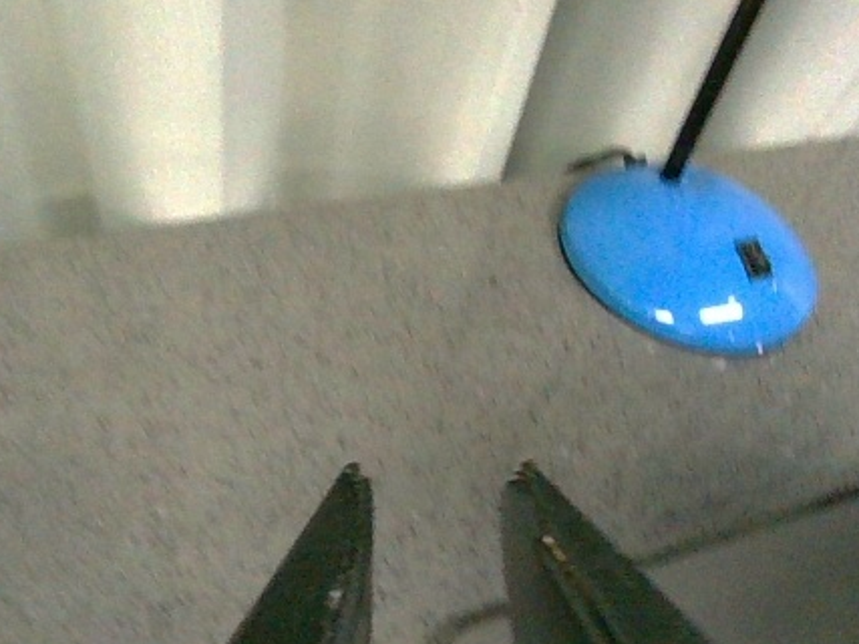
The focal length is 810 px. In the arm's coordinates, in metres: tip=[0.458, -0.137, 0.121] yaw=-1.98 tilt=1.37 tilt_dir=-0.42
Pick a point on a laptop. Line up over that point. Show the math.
Laptop: pixel (801, 636)
Going straight down, the gripper lands: below the image
Offset right in the image ≈ 0.174 m
Offset up in the image ≈ 0.082 m
Image right, in the arm's axes = (cos(yaw), sin(yaw)) = (cos(-1.98), sin(-1.98)) = (-0.398, -0.917)
Image up, in the arm's axes = (-sin(yaw), cos(yaw)) = (0.917, -0.398)
Move = offset right * image right + offset up * image up = 0.174 * (-0.398, -0.917) + 0.082 * (0.917, -0.398) = (0.006, -0.192) m
Goal = tip + move = (0.458, -0.137) + (0.006, -0.192) = (0.464, -0.329) m
Length of the move = sqrt(0.006^2 + (-0.192)^2) = 0.192 m
Lined up before the move (within 0.02 m)? 0.192 >= 0.02, so no
